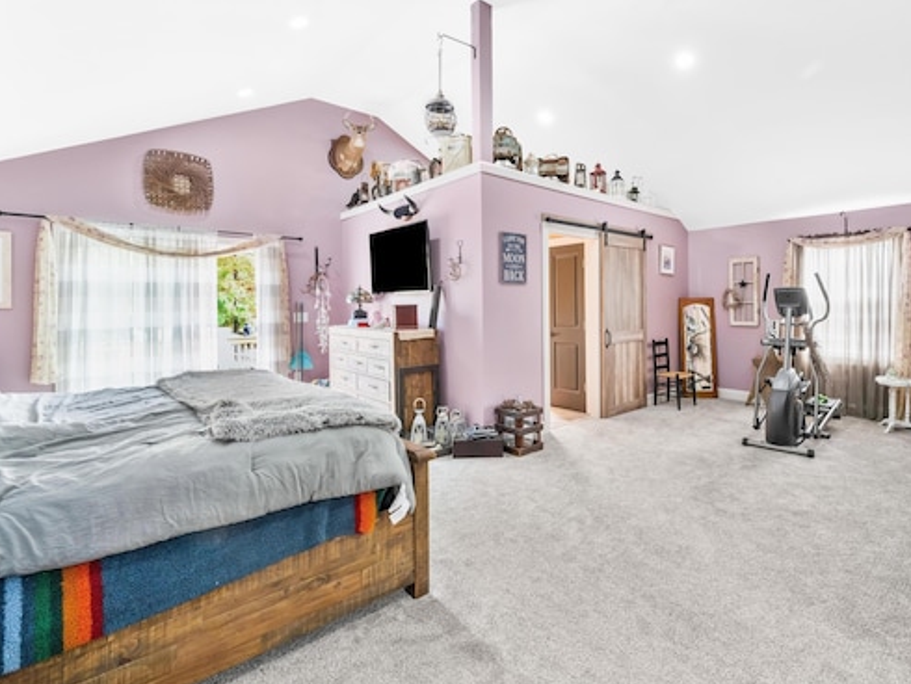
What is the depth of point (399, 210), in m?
4.89
